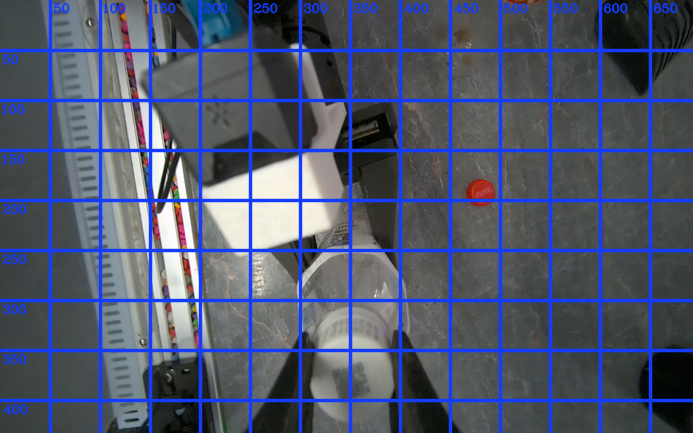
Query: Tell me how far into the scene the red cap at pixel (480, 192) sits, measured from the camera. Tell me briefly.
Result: 28.3 centimeters, roughly.
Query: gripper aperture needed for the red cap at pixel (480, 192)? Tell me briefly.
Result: About 3.2 centimeters, judging by the image.
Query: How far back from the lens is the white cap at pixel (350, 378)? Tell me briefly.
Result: Somewhere near 8.2 centimeters.
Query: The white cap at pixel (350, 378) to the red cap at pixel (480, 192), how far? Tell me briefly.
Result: About 26.2 centimeters.
